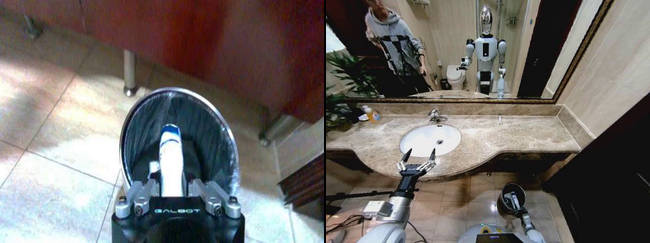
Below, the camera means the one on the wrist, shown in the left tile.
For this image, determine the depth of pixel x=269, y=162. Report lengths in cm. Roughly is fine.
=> 69 centimeters
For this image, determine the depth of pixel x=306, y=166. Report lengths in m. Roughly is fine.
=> 0.53 meters
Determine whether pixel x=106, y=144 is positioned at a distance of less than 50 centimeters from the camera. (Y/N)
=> N
